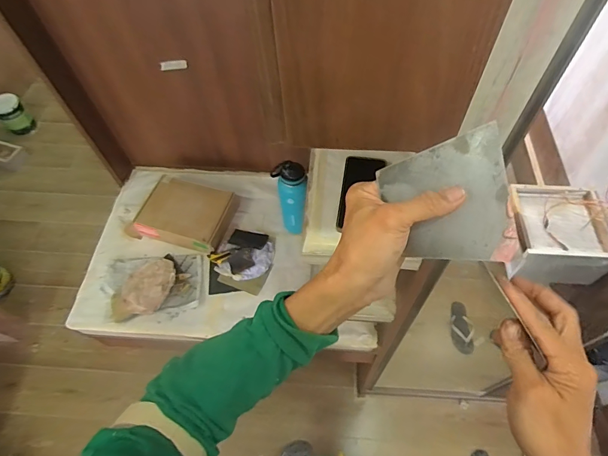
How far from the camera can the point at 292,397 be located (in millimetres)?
1765

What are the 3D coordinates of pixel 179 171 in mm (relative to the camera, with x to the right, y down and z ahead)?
(-436, -198, 1374)

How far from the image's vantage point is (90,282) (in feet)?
3.963

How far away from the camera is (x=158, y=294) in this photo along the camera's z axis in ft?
3.752

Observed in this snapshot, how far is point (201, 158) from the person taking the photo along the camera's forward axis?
4.311ft

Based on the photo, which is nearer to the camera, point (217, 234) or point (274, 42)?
point (274, 42)

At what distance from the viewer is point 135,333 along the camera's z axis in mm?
1176

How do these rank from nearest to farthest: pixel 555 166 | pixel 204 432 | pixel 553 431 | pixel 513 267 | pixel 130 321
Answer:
pixel 553 431
pixel 204 432
pixel 130 321
pixel 513 267
pixel 555 166

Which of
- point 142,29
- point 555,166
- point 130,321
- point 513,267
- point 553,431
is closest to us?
point 553,431

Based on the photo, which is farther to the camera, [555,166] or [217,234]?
[555,166]

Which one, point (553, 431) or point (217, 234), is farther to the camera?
point (217, 234)

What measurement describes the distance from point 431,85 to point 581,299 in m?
1.667

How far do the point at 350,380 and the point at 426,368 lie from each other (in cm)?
34.3

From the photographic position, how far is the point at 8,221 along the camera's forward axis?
2.246 meters

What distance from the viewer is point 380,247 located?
0.293m

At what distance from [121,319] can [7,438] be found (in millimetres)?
1078

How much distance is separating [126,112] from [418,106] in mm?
1203

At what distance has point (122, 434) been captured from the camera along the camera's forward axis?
33.5cm

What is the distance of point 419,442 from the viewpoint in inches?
65.05

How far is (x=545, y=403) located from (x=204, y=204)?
3.605ft

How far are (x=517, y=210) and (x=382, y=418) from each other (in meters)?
1.091

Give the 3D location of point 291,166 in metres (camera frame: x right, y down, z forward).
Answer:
(-0.033, -0.169, 1.056)

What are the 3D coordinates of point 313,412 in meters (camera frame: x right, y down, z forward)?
(0.046, 0.830, 1.740)
